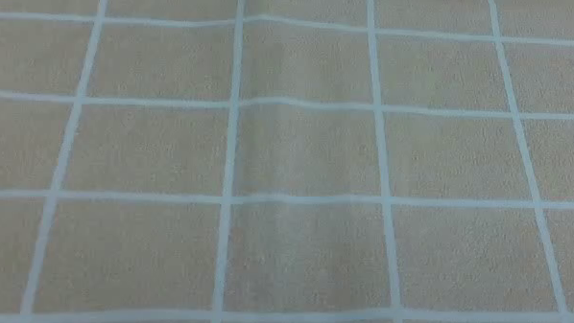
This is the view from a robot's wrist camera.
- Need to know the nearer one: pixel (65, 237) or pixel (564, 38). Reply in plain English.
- Pixel (65, 237) is nearer the lens.
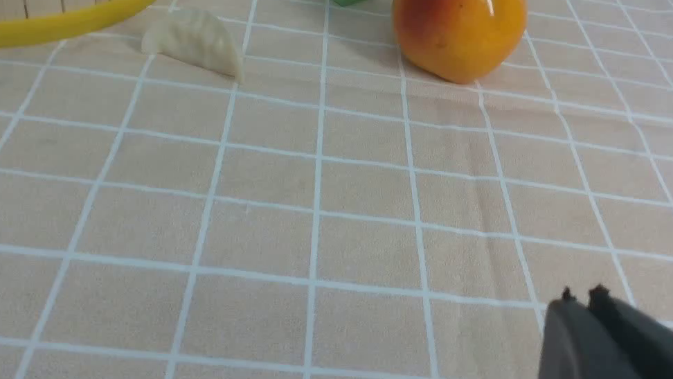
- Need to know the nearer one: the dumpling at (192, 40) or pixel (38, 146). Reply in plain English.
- Pixel (38, 146) is nearer the lens.
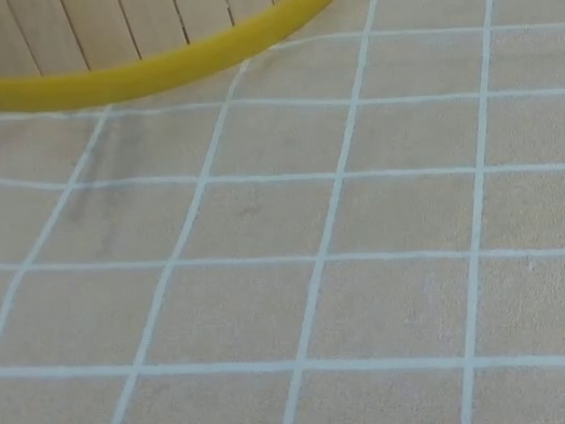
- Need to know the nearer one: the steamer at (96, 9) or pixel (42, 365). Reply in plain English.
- Pixel (42, 365) is nearer the lens.
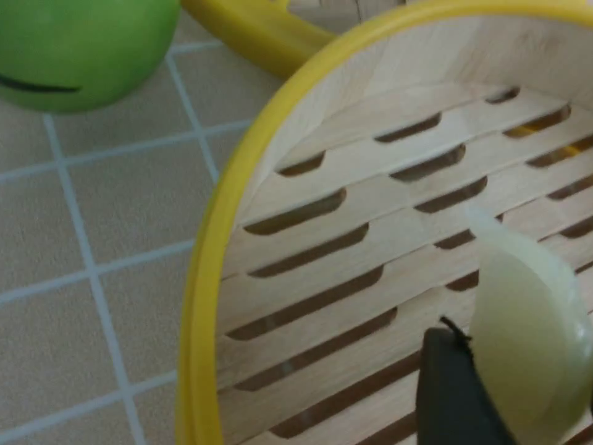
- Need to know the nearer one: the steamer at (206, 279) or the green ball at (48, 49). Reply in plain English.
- The steamer is nearer the lens.
